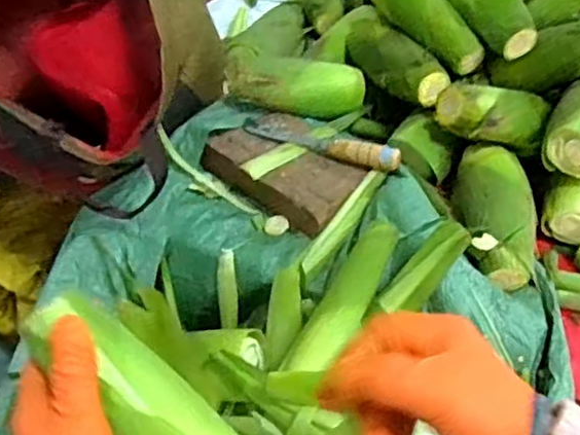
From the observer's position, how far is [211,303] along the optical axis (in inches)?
31.84

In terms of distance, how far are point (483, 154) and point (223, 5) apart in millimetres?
517

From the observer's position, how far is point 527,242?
2.202 feet

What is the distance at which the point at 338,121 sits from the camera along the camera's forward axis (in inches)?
32.62

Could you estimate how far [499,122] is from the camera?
0.726 metres

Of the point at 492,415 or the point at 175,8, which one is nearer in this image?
the point at 492,415

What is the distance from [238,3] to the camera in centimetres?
105.1

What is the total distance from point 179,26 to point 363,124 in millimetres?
280

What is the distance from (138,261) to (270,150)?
7.98 inches

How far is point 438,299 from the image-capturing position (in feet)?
2.119

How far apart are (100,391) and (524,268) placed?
1.447 ft

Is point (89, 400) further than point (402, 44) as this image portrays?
No

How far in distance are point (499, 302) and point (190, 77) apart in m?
0.440

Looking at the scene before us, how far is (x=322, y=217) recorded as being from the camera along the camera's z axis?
2.403 feet

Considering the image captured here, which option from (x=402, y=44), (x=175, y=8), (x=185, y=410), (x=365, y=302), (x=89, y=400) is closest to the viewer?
(x=89, y=400)

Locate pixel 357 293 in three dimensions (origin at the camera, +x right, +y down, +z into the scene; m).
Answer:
(0.068, 0.076, 0.642)

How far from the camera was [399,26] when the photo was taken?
0.843 metres

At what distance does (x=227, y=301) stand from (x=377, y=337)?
0.418m

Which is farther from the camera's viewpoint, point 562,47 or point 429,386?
point 562,47

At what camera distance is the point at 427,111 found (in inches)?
31.15

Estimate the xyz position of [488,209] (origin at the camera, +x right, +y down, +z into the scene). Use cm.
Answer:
(22.1, -0.9, 69.9)

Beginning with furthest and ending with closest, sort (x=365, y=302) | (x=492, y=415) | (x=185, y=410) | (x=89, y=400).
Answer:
(x=365, y=302) > (x=185, y=410) > (x=89, y=400) > (x=492, y=415)

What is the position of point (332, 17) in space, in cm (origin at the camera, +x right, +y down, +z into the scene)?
(6.6, -30.1, 97.9)
